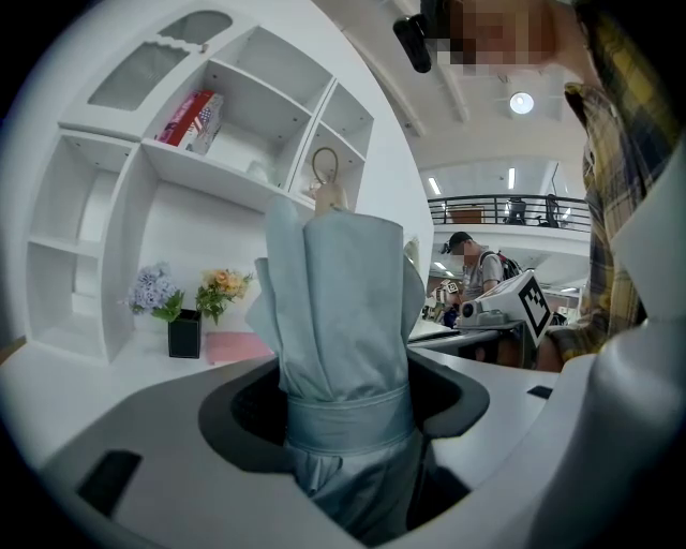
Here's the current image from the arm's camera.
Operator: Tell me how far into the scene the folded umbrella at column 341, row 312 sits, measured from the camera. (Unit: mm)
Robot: 81
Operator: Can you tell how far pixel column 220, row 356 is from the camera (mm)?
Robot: 361
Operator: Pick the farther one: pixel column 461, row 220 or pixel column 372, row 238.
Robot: pixel column 461, row 220
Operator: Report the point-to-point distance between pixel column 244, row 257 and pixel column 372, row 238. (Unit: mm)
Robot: 603
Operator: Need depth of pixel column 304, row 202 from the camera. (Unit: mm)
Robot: 446
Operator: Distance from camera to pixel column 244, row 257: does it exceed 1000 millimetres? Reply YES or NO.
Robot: NO
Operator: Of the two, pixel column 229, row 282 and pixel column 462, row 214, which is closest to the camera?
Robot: pixel column 229, row 282
